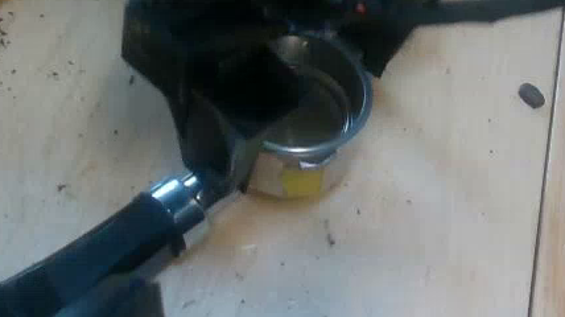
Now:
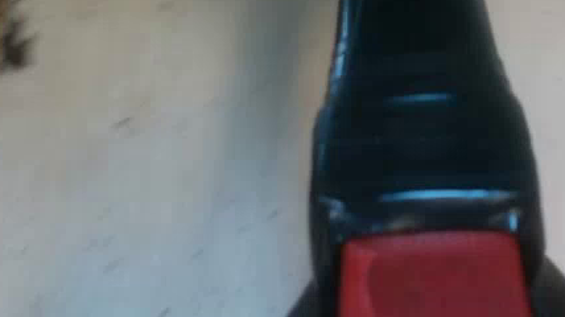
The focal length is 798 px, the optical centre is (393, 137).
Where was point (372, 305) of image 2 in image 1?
moved
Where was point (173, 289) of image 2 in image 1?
out of view
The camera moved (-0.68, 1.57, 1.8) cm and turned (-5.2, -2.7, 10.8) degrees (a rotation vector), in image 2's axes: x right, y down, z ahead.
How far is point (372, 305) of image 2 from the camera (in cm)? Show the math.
Match in image 1: it moved, so can't triangulate
Depth by eye ~ 8.8 cm
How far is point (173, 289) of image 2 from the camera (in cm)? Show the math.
Match in image 1: out of view, so can't triangulate
Depth by eye ~ 27.2 cm
